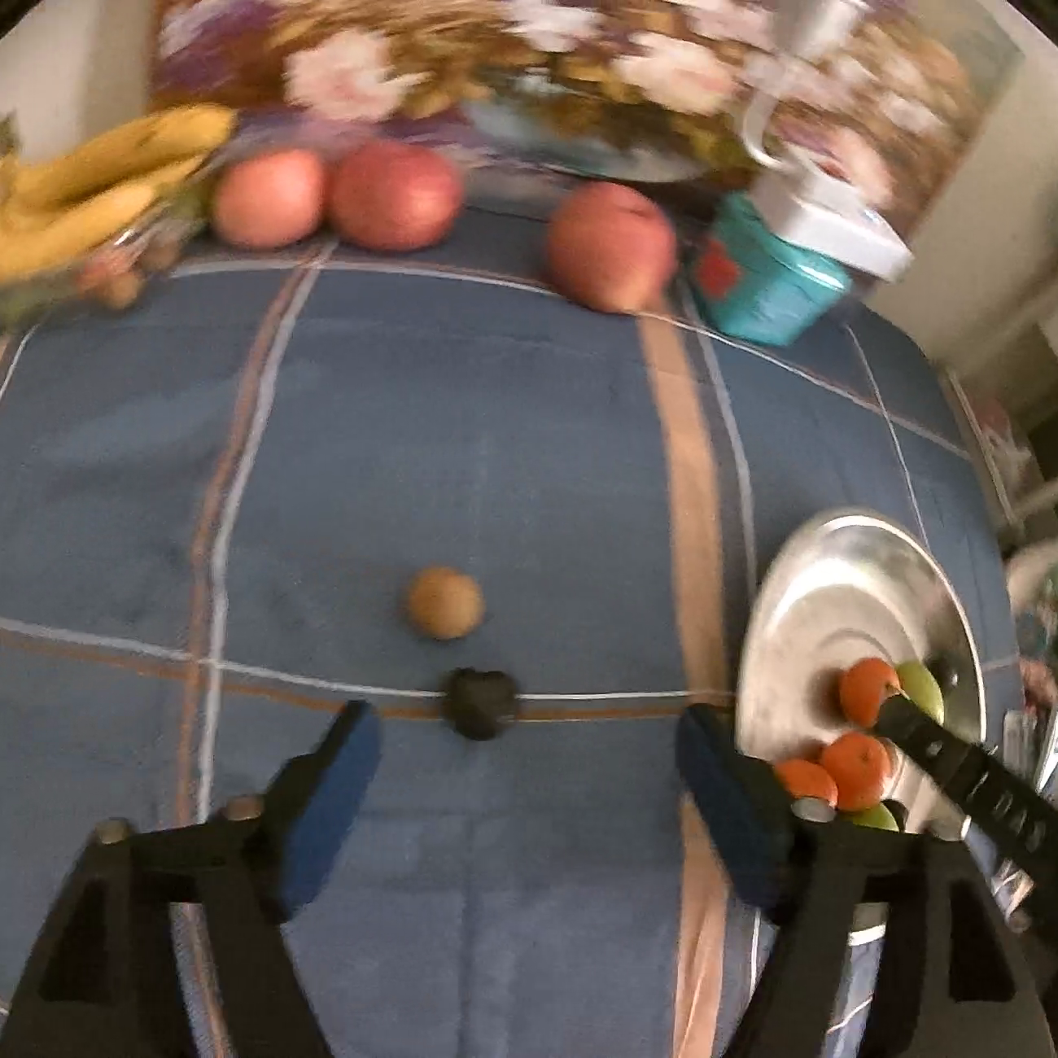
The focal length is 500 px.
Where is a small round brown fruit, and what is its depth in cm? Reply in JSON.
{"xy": [443, 601], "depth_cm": 16.5}
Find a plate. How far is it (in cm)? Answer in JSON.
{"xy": [850, 589], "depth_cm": 23.8}
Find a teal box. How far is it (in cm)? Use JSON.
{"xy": [760, 288], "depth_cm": 24.1}
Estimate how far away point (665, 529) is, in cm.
21.3
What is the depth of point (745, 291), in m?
0.249
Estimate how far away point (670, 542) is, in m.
0.213
